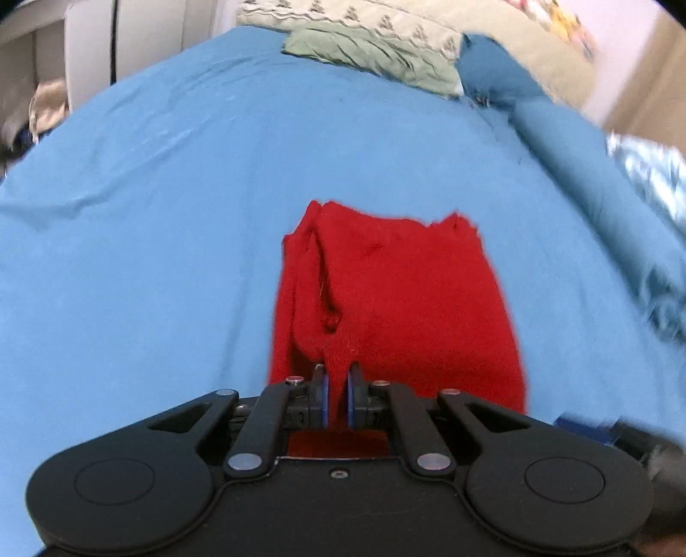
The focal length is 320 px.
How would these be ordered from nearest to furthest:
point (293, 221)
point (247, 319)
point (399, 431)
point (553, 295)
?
1. point (399, 431)
2. point (247, 319)
3. point (293, 221)
4. point (553, 295)

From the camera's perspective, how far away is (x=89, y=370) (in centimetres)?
17.4

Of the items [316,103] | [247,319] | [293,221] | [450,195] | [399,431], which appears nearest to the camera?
[399,431]

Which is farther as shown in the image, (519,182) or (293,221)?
(519,182)

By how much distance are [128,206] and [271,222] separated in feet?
0.520

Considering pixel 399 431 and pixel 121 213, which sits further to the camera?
pixel 121 213

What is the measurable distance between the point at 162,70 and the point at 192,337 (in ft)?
2.220

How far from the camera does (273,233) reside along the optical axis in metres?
0.304

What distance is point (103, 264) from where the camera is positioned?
22.5 centimetres

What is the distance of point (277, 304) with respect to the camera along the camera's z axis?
0.832ft

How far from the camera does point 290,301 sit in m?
0.252

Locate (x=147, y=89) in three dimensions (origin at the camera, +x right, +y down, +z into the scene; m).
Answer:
(-0.367, -0.401, 0.423)

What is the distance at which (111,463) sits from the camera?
0.050 meters

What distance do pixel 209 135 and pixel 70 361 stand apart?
13.78 inches

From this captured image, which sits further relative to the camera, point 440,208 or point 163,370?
point 440,208

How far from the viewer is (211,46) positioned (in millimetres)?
678

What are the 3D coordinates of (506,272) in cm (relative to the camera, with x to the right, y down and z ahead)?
(21.7, -3.7, 37.9)

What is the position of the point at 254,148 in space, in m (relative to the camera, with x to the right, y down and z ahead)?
(-0.118, -0.207, 0.389)

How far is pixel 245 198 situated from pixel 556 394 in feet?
1.324

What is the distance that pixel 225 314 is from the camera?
23.8 cm

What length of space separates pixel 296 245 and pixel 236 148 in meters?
0.201

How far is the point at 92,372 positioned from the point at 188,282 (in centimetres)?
11.0

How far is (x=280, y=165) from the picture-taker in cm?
37.9
